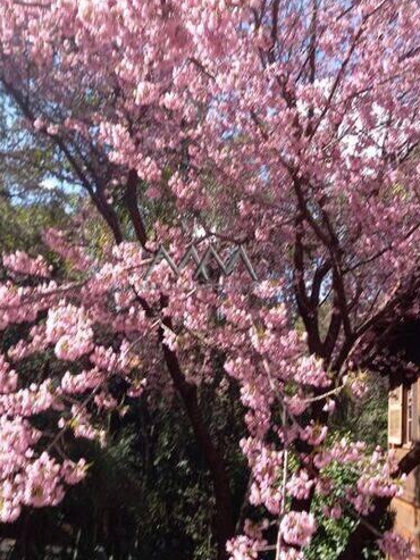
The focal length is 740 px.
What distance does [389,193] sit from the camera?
644 centimetres

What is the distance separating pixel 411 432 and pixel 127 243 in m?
5.15

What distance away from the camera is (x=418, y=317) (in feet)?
23.7

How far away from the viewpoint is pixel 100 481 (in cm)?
1061

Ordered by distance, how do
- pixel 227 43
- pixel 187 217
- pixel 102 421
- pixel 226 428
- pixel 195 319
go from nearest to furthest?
pixel 227 43 → pixel 195 319 → pixel 187 217 → pixel 102 421 → pixel 226 428

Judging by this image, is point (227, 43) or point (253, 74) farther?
point (253, 74)

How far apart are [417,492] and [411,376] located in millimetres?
1310

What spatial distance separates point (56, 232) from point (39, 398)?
3.19 m

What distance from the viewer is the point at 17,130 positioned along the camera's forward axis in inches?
393

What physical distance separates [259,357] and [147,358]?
14.4 ft

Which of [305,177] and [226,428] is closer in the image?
[305,177]

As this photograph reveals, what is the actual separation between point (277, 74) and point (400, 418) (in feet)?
18.8

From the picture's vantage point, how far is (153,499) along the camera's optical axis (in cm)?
1237

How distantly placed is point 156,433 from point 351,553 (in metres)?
8.98

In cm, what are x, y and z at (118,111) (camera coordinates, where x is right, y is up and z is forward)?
(-85, 156, 690)

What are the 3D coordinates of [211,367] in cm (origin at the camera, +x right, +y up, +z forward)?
(2, -130, 1113)

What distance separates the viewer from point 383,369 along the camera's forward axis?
9680 mm

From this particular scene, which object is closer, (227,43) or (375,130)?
(227,43)

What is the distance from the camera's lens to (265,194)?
702 centimetres

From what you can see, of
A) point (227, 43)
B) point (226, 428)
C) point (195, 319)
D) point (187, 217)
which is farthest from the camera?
point (226, 428)

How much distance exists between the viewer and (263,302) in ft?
22.5

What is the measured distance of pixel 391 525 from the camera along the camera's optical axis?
35.8 feet

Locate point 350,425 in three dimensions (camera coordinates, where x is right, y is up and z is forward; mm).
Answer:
(2957, -3064, 15797)
